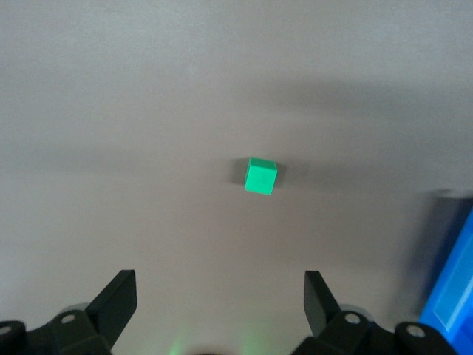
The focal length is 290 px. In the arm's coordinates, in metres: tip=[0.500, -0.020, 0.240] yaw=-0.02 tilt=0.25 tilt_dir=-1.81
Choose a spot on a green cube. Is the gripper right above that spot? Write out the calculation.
Green cube: pixel (260, 177)
Where the gripper would land: (239, 173)
Error right in the picture ≈ 0.027 m
Error up in the picture ≈ 0.005 m
Picture right, in the arm's axes = (cos(yaw), sin(yaw)) = (cos(-0.02), sin(-0.02)) = (1.000, -0.020)
Picture up, in the arm's axes = (-sin(yaw), cos(yaw)) = (0.020, 1.000)
Move = error right × picture right + error up × picture up = 0.027 × (1.000, -0.020) + 0.005 × (0.020, 1.000) = (0.027, 0.004) m
New position = tip + move = (0.500, -0.020) + (0.027, 0.004) = (0.527, -0.016) m
Length of the move = √(0.027² + 0.004²) = 0.027 m
Lined up (within 0.02 m)? 0.027 ≥ 0.02, so no
